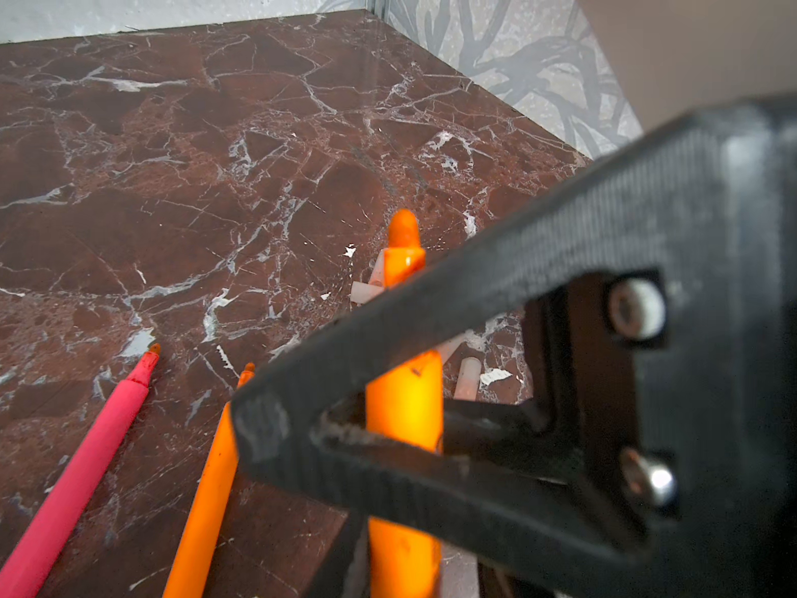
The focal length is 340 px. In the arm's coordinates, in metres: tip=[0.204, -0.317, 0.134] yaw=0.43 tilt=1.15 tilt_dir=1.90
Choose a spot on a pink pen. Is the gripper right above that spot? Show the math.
Pink pen: pixel (21, 562)
Where the gripper would land: (374, 550)
Error right in the image ≈ -0.151 m
Error up in the image ≈ -0.006 m
Image right, in the arm's axes = (cos(yaw), sin(yaw)) = (cos(0.43), sin(0.43)) = (0.909, 0.417)
Image up, in the arm's axes = (-sin(yaw), cos(yaw)) = (-0.417, 0.909)
Move = error right · image right + error up · image up = -0.151 · (0.909, 0.417) + (-0.006) · (-0.417, 0.909) = (-0.135, -0.068) m
Goal = tip + move = (0.204, -0.317) + (-0.135, -0.068) = (0.069, -0.385) m
Distance to move = √((-0.135)² + (-0.068)²) = 0.151 m
Lined up (within 0.02 m)? 0.151 ≥ 0.02, so no
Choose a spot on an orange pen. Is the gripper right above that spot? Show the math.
Orange pen: pixel (198, 542)
Where the gripper would land: (374, 550)
Error right in the image ≈ -0.085 m
Error up in the image ≈ 0.001 m
Image right, in the arm's axes = (cos(yaw), sin(yaw)) = (cos(0.43), sin(0.43)) = (0.909, 0.417)
Image up, in the arm's axes = (-sin(yaw), cos(yaw)) = (-0.417, 0.909)
Move = error right · image right + error up · image up = -0.085 · (0.909, 0.417) + 0.001 · (-0.417, 0.909) = (-0.078, -0.035) m
Goal = tip + move = (0.204, -0.317) + (-0.078, -0.035) = (0.126, -0.352) m
Distance to move = √((-0.078)² + (-0.035)²) = 0.085 m
Lined up (within 0.02 m)? 0.085 ≥ 0.02, so no
